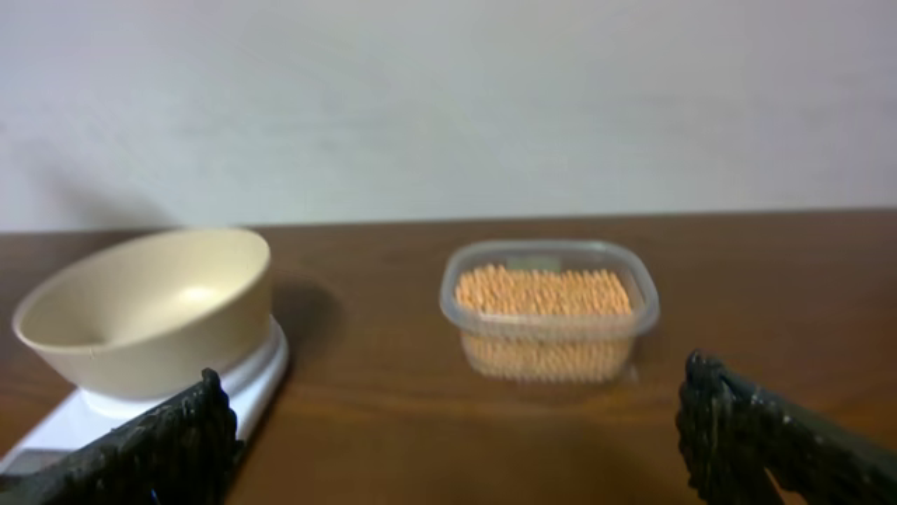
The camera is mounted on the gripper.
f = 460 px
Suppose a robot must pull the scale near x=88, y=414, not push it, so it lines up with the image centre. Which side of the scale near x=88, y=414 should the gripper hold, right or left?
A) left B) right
B
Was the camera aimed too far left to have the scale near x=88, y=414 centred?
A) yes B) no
B
